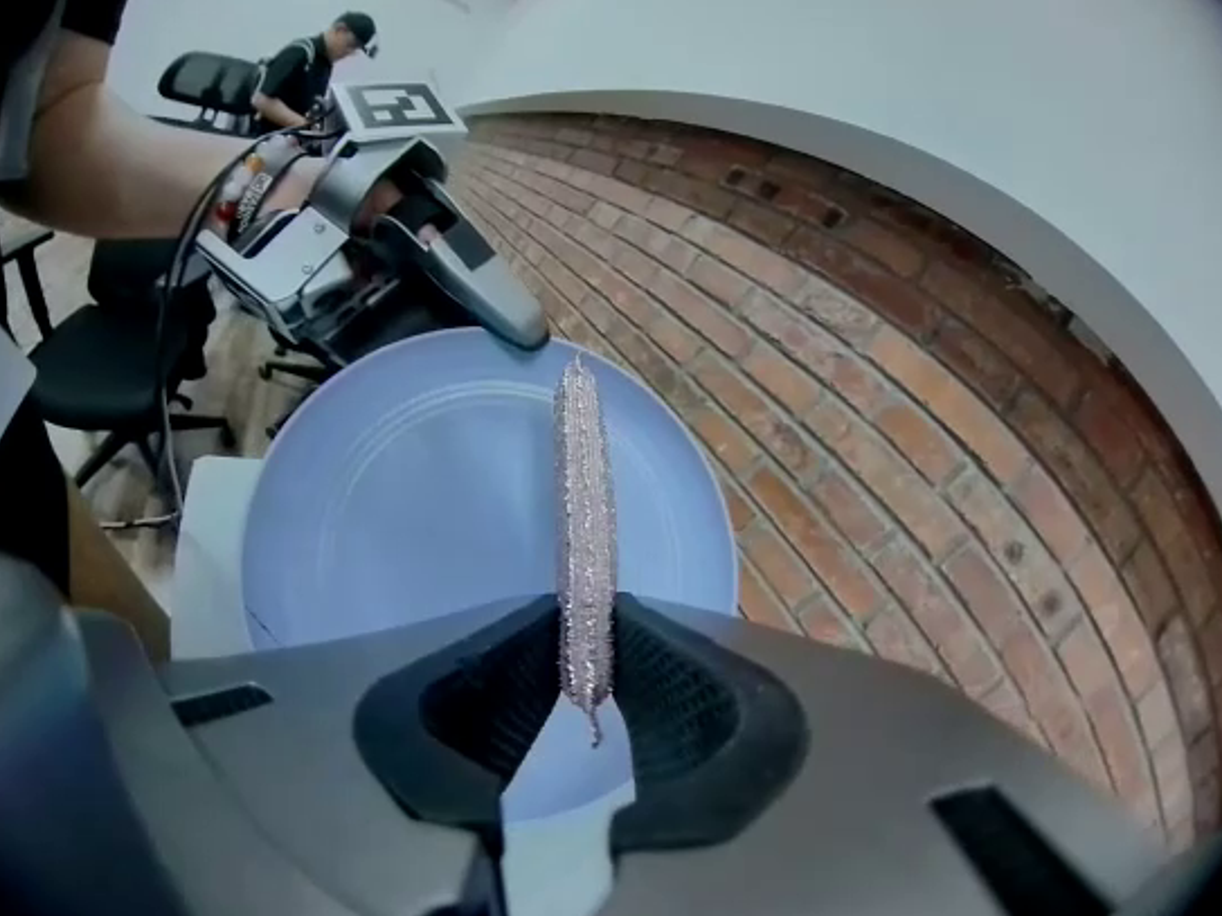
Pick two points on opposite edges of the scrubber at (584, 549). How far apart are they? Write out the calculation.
Actual size: about 1.8 cm
Edge pixels: (558, 550), (614, 549)
Size in pixels = sqrt((614 - 558)^2 + (550 - 549)^2) = 56 px
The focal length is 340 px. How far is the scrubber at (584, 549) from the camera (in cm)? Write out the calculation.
Distance = focal length * actual size / size in pixels = 340 * 1.8 / 56 = 10.9 cm
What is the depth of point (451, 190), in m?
1.596
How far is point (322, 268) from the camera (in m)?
0.126
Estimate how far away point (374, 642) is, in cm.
6.6
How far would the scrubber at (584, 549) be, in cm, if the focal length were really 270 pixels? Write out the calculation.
Distance = focal length * actual size / size in pixels = 270 * 1.8 / 56 = 8.7 cm
